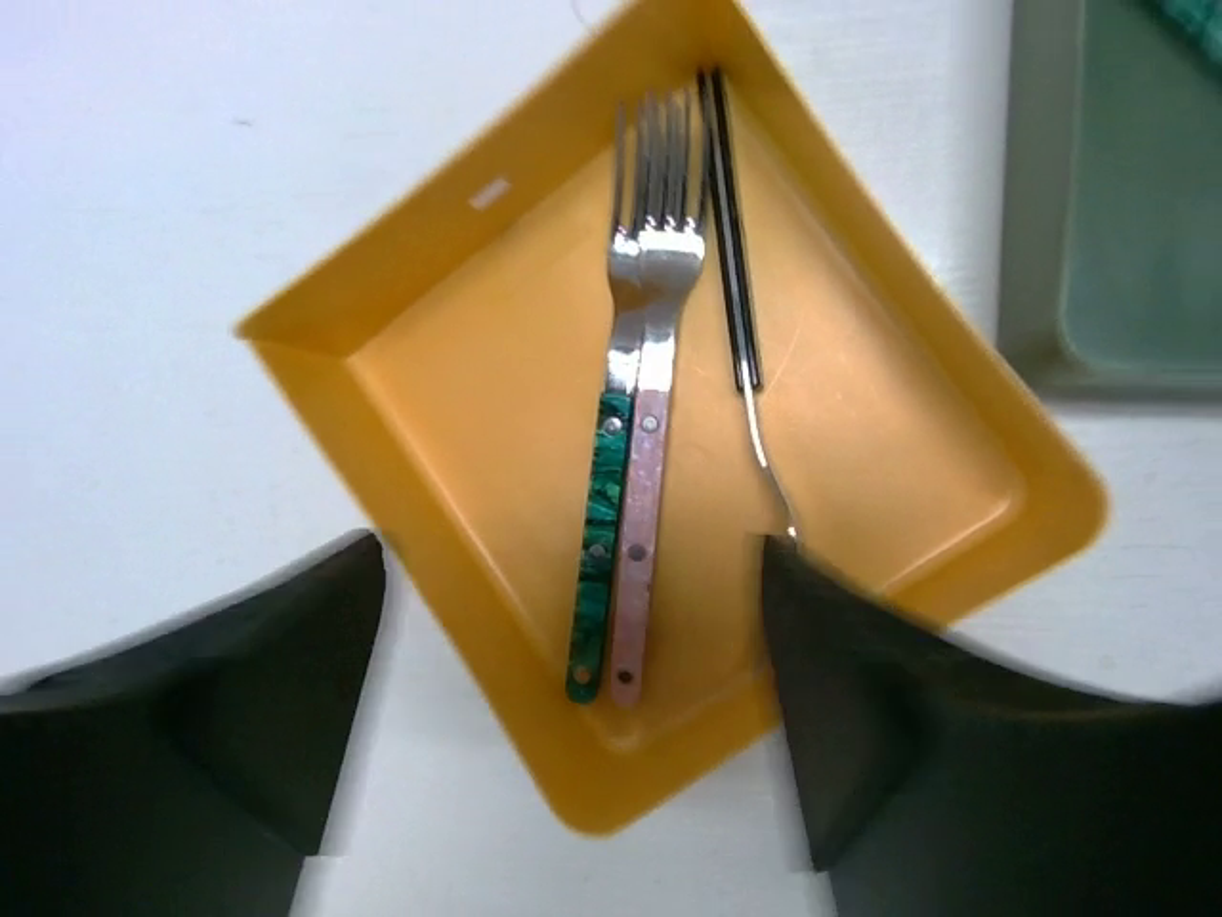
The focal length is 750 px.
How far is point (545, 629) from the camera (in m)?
0.284
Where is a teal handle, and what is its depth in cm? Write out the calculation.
Location: (592, 610)
Opposite edges: (581, 702), (616, 395)
Span in pixels = sqrt((616 - 581)**2 + (702 - 395)**2) = 309 px
True span ~ 11.2 cm
Depth = focal length * true span / span in pixels = 750 * 11.2 / 309 = 27.2 cm
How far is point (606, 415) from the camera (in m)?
0.269
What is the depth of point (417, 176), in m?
0.294
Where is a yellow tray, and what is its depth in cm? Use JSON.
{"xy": [434, 354], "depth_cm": 29.1}
